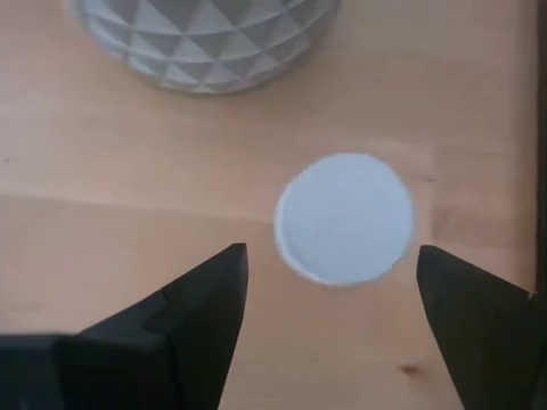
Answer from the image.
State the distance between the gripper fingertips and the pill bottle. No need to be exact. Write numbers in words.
two centimetres

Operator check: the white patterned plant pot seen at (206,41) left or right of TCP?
left

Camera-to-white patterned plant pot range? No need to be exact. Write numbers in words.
thirteen centimetres

